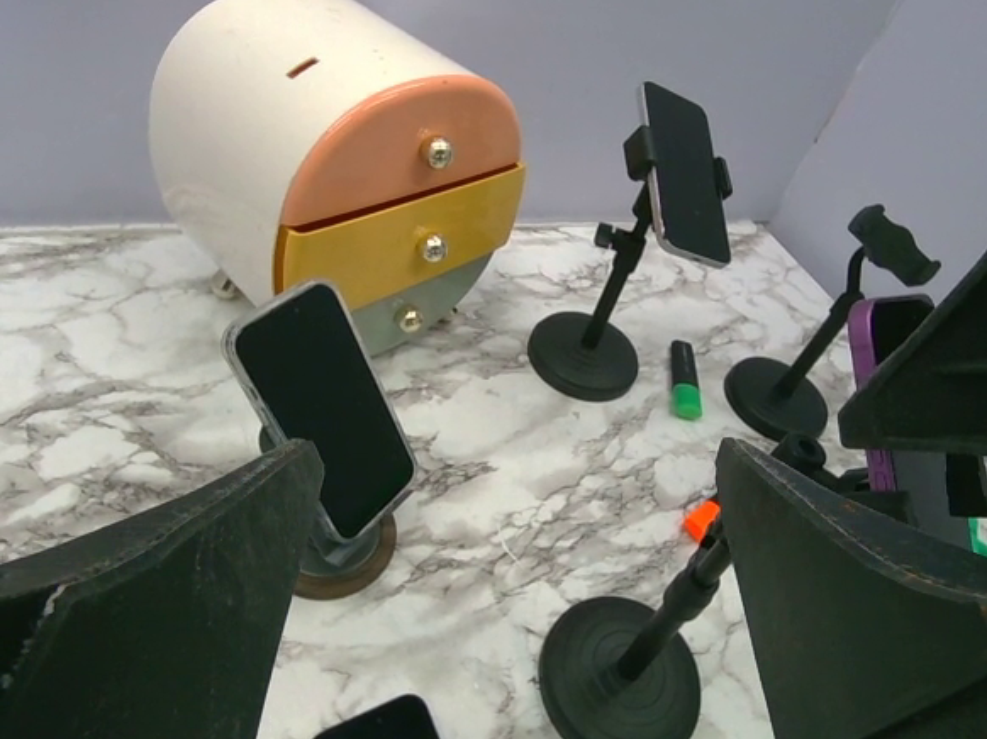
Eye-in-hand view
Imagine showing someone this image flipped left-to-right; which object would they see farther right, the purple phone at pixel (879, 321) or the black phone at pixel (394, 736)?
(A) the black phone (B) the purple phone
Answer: A
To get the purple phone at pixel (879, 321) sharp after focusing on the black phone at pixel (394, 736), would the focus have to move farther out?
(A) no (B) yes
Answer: A
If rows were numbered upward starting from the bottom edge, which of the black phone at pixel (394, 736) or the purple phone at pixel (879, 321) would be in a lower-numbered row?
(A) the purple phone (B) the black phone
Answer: B
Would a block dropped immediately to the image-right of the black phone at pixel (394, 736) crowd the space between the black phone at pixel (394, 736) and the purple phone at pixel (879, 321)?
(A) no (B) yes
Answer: B
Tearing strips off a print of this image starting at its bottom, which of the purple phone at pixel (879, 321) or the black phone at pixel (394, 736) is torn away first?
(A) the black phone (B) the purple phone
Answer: A
